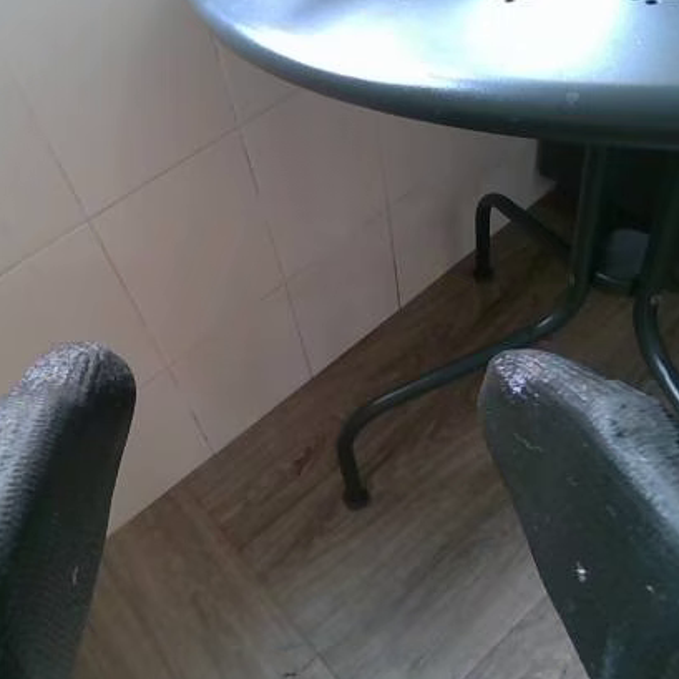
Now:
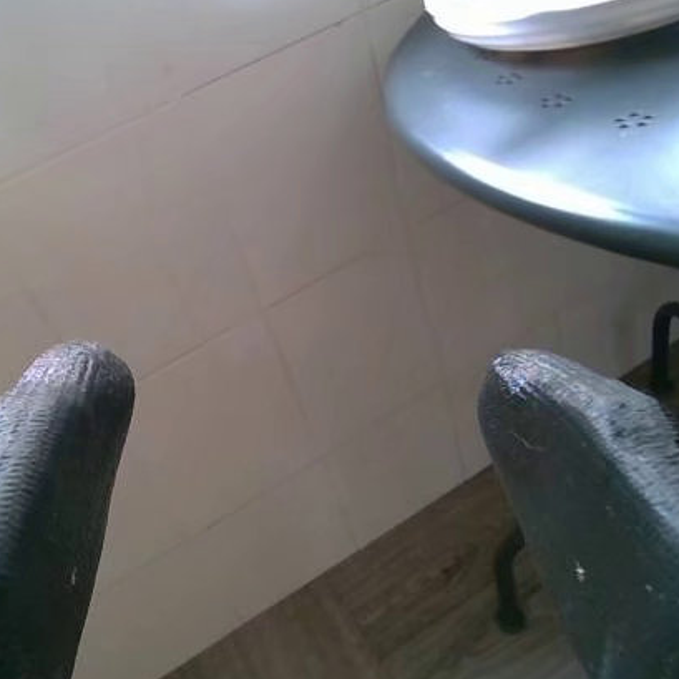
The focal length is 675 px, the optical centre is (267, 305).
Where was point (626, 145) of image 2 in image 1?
[410, 7]
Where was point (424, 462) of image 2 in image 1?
[271, 363]
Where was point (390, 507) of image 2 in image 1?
[242, 409]
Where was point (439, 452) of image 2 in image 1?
[285, 352]
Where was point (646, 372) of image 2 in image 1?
[471, 264]
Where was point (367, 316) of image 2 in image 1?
[202, 220]
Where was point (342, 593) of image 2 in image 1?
[201, 496]
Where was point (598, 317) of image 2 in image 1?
[426, 212]
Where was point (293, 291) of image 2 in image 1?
[120, 197]
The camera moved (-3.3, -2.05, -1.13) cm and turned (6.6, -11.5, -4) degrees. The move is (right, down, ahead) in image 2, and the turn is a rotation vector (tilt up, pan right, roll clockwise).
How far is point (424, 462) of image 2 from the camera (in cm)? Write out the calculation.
Match in image 1: (271, 363)
Lens distortion: small
Without the rotation = (271, 363) rotated by (-6.6, 11.5, 4) degrees = (403, 450)
Disparity in x = 403 - 424 = -21 px
Pixels from centre = 403 - 267 = 136 px
Depth = (focal length · move right - pixels from centre · move ahead) / disparity = (675 · (-3.3) - 136 · (-1.13)) / (-21) = (-2227.5 - (-153.68)) / (-21) = -2073.82 / (-21) = 98.8 cm
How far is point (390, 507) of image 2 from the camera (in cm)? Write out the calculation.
Match in image 1: (242, 409)
Lens distortion: small
Without the rotation = (242, 409) rotated by (-6.6, 11.5, 4) degrees = (369, 495)
Disparity in x = 369 - 390 = -21 px
Pixels from centre = 369 - 267 = 102 px
Depth = (focal length · move right - pixels from centre · move ahead) / disparity = (675 · (-3.3) - 102 · (-1.13)) / (-21) = (-2227.5 - (-115.26)) / (-21) = -2112.24 / (-21) = 100.6 cm
